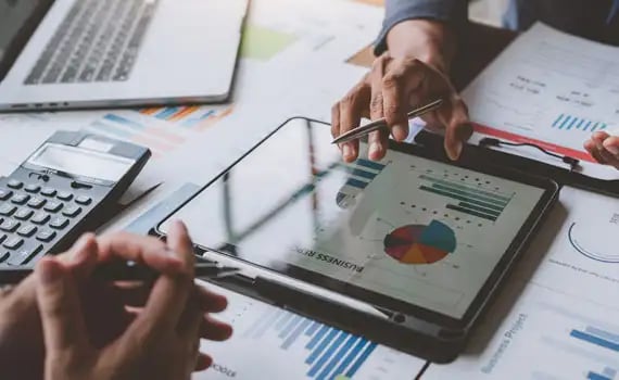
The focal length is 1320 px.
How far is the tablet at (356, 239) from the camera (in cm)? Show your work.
Edges: (155, 229), (556, 184)
True span ≈ 34.0 cm
Apparent span = √((556 - 155)² + (229 - 184)²) = 404 px
Distance = focal length · true span / apparent span = 1320 · 34.0 / 404 = 111.1 cm
